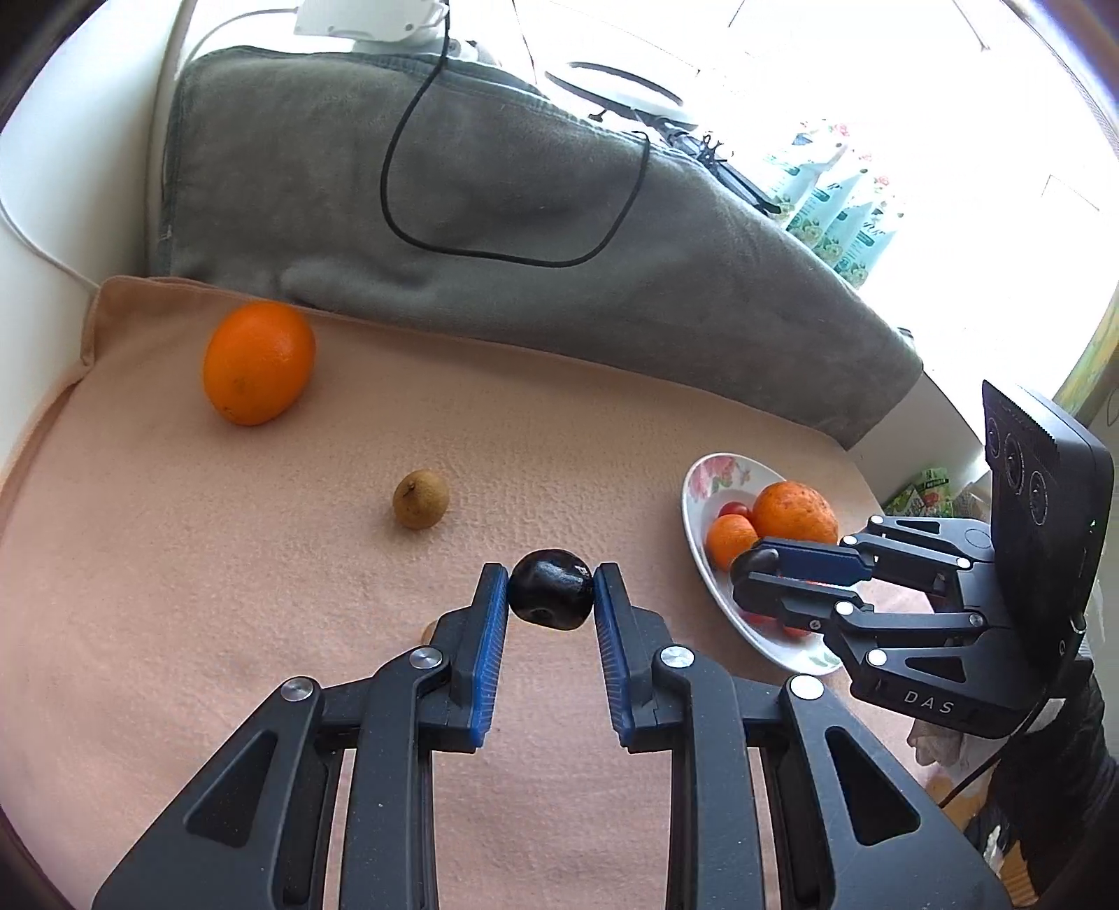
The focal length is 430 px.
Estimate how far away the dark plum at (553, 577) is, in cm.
12.0
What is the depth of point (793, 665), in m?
0.194
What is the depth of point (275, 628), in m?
0.143
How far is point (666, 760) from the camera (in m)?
0.164
